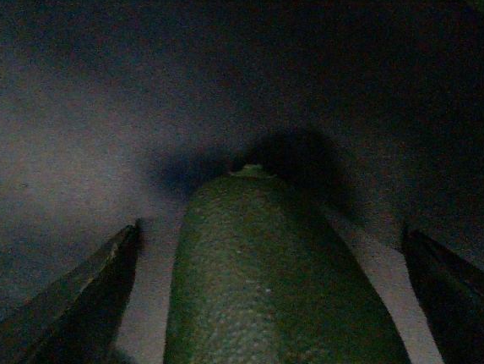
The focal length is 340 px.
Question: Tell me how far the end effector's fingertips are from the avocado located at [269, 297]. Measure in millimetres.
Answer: 43 mm

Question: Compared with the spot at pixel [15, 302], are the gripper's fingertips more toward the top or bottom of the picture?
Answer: top

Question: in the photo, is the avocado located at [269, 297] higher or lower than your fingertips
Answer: lower

